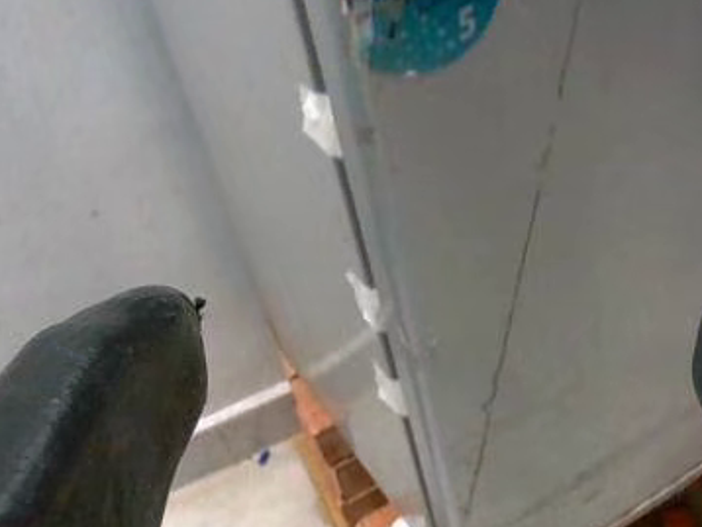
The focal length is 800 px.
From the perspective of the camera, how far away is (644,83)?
42.1 centimetres

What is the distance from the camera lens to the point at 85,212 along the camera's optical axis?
856 mm

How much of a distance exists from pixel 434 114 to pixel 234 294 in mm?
628

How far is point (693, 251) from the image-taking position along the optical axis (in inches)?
20.43

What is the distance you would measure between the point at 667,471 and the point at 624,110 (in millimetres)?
371

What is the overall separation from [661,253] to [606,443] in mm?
166

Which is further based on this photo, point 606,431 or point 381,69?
point 606,431

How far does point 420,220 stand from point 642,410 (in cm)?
29.5

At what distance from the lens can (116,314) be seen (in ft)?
0.278

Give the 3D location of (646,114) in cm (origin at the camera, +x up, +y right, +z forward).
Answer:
(8.2, 16.3, 43.3)

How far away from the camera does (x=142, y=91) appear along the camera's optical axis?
81.4 cm

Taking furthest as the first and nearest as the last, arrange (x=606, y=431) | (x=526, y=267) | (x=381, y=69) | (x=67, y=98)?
(x=67, y=98), (x=606, y=431), (x=526, y=267), (x=381, y=69)

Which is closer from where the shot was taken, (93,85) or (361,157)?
(361,157)

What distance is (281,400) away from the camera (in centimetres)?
105.7

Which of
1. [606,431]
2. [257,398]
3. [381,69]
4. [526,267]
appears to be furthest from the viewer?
[257,398]

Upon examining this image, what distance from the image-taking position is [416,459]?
544 millimetres

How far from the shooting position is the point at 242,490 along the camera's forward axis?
3.376ft

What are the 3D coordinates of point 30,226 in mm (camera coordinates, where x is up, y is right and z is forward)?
(37, -328, 843)

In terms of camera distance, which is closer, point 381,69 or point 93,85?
point 381,69

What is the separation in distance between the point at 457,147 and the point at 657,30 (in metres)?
0.127

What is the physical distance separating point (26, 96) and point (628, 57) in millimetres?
588

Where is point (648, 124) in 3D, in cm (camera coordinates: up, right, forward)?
(7.8, 16.6, 43.8)

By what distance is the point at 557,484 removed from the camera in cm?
58.2
